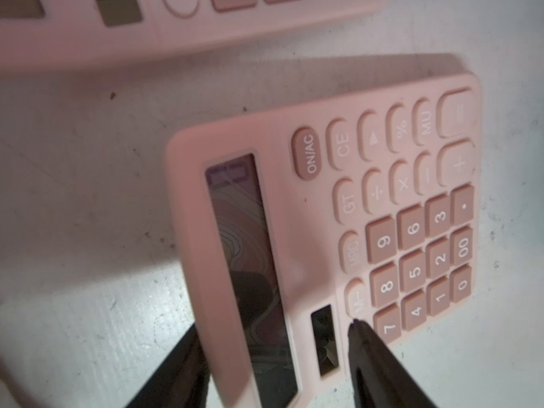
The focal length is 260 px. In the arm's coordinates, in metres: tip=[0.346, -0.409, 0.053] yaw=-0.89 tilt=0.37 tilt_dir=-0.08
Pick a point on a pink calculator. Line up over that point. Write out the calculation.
Pink calculator: pixel (369, 209)
Where the gripper would land: (277, 329)
Gap right in the image ≈ 0.042 m
Gap up in the image ≈ 0.038 m
Image right, in the arm's axes = (cos(yaw), sin(yaw)) = (cos(-0.89), sin(-0.89)) = (0.629, -0.777)
Image up, in the arm's axes = (-sin(yaw), cos(yaw)) = (0.777, 0.629)
Move = gap right * image right + gap up * image up = 0.042 * (0.629, -0.777) + 0.038 * (0.777, 0.629) = (0.056, -0.009) m
Goal = tip + move = (0.346, -0.409) + (0.056, -0.009) = (0.402, -0.418) m
Distance to move = sqrt(0.056^2 + (-0.009)^2) = 0.057 m
Lined up before moving (within 0.02 m)? 0.057 >= 0.02, so no
